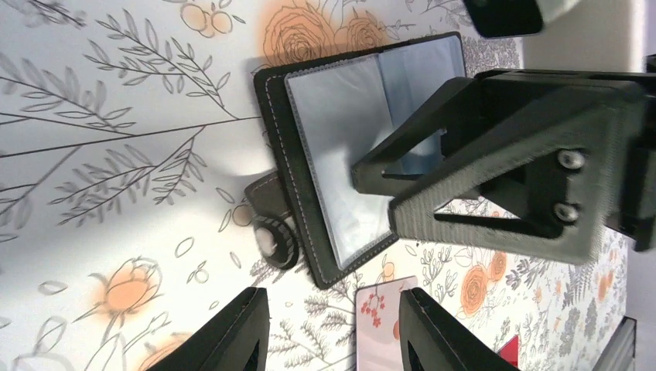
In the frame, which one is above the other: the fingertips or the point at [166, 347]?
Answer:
the fingertips
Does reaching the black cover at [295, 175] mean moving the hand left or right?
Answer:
left
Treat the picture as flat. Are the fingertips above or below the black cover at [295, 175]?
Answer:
below
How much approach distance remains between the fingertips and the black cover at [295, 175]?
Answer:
0.06m
